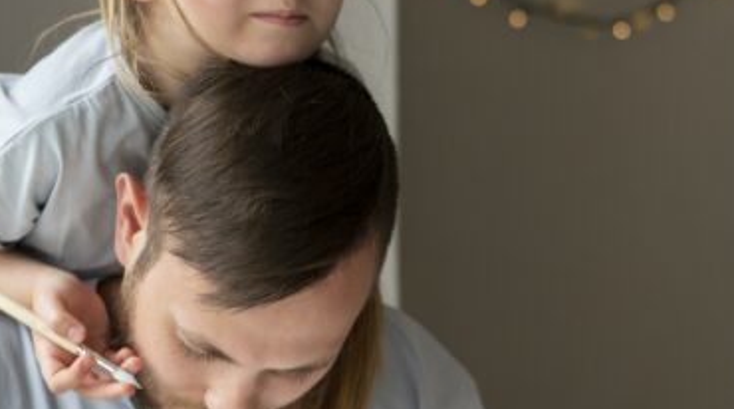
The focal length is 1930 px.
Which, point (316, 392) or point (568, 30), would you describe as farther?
point (568, 30)

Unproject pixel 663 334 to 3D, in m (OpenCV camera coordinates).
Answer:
(0.44, 0.19, 2.87)

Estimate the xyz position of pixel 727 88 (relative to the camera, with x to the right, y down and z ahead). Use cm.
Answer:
(53, -17, 287)

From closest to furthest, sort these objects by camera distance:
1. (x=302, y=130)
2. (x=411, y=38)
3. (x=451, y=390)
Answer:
(x=302, y=130) < (x=451, y=390) < (x=411, y=38)

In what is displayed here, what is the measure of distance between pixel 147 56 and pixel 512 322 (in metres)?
1.41

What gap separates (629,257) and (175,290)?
5.13 feet

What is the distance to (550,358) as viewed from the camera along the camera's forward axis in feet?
9.35

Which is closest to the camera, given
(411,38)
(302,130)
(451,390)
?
(302,130)

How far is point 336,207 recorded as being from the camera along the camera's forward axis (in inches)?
54.3

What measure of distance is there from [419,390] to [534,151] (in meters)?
1.23

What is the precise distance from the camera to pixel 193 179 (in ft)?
4.53

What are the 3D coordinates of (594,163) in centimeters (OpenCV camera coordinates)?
(34, -6, 285)

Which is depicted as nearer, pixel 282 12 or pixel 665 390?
pixel 282 12

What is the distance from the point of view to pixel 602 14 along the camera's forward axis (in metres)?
2.84

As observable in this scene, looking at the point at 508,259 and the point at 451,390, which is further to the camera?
the point at 508,259

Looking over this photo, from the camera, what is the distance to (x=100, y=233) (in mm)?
1509

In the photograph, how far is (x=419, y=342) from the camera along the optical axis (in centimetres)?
168

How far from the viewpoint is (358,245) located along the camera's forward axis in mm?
1404

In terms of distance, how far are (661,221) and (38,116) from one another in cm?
156

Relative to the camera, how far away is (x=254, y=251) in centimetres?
134

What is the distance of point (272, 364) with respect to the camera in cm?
138

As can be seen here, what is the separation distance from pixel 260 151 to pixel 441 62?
1476 mm

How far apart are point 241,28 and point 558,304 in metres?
1.49
